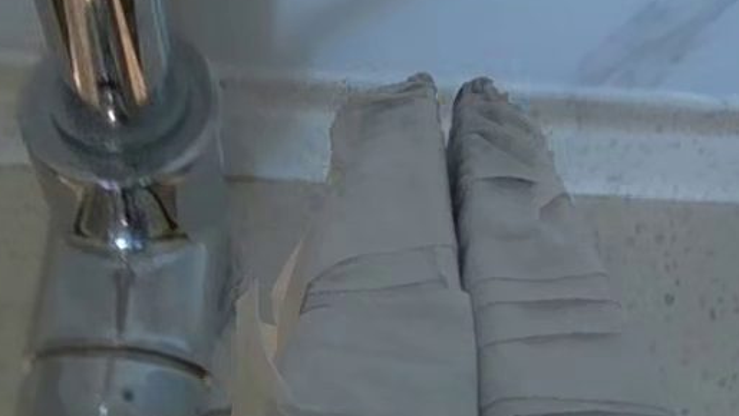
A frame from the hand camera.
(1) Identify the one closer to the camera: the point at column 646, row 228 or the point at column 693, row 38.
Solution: the point at column 693, row 38
